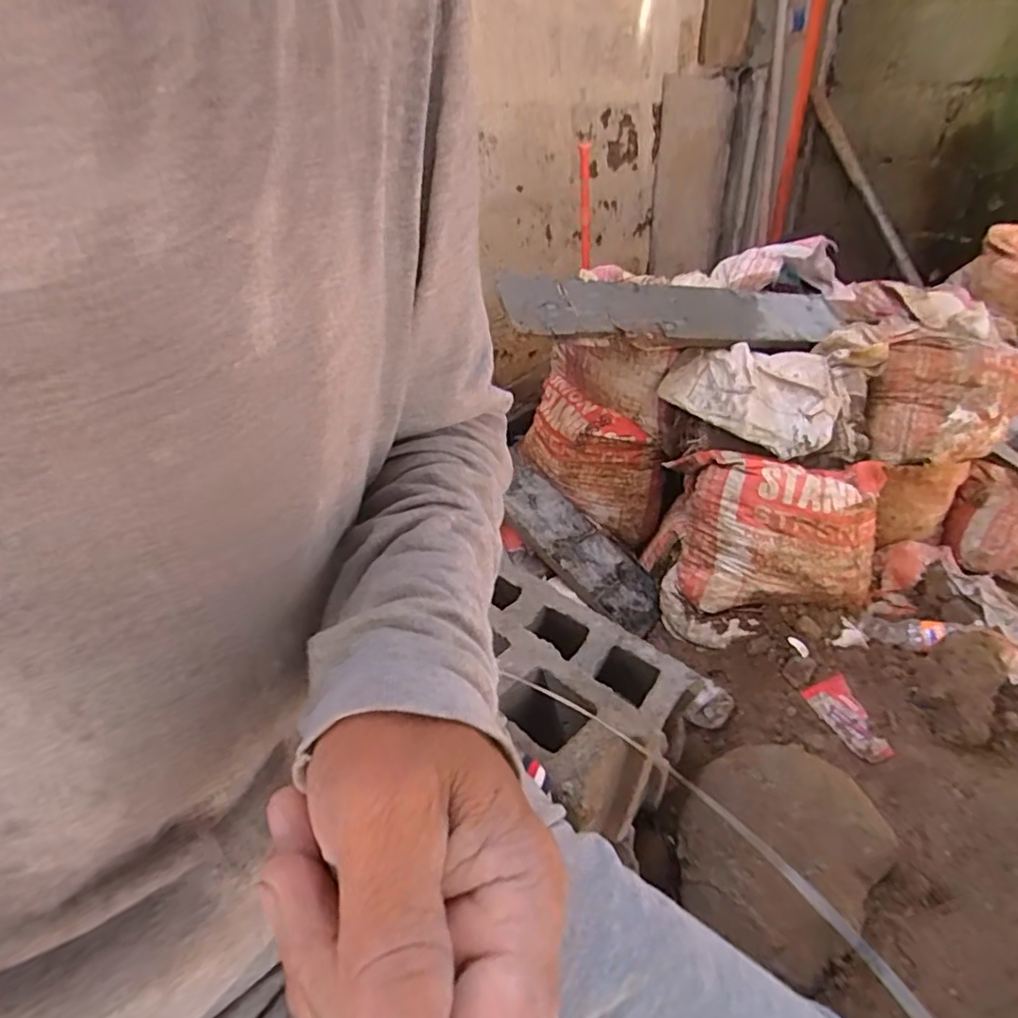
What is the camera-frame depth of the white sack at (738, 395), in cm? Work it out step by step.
Opposite edges: (675, 364), (831, 440)
Actual size parallel to the image plane ≈ 31.5 cm
Size in the image = √((831 - 675)² + (440 - 364)²) = 174 px
Focal length ≈ 610 px
Distance from the camera = focal length · actual size / size in the image = 610 · 31.5 / 174 = 110.4 cm
